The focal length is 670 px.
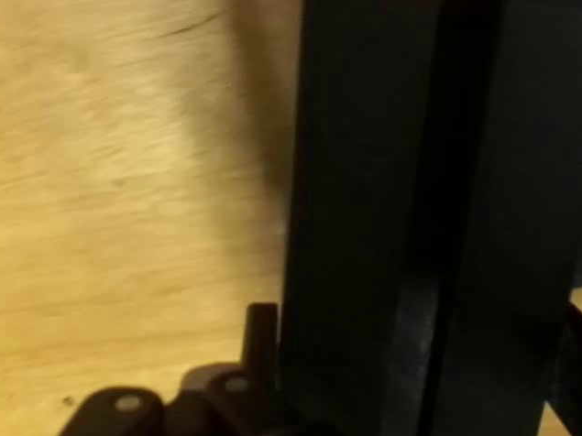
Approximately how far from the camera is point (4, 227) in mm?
232

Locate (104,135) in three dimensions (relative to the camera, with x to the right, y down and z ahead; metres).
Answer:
(-0.061, -0.027, 0.219)

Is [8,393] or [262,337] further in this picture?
[8,393]

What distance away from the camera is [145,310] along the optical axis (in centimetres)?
24.4

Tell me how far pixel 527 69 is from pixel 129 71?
122mm

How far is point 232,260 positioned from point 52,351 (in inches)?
3.13

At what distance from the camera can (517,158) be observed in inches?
5.71

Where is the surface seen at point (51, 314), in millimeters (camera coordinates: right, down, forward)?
(-88, 36, 245)

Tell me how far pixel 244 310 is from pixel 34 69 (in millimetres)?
107

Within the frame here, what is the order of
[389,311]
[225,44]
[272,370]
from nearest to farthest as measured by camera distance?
[272,370]
[389,311]
[225,44]

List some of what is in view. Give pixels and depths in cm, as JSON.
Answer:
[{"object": "black board", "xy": [375, 169], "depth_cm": 14.9}]

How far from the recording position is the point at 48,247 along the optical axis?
0.235m

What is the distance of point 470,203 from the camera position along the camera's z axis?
0.147 m

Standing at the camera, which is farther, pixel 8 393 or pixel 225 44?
pixel 8 393

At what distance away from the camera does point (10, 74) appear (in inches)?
8.34

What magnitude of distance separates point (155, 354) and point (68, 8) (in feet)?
0.410

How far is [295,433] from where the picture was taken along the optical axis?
0.318 feet

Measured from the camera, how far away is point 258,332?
14.3 cm
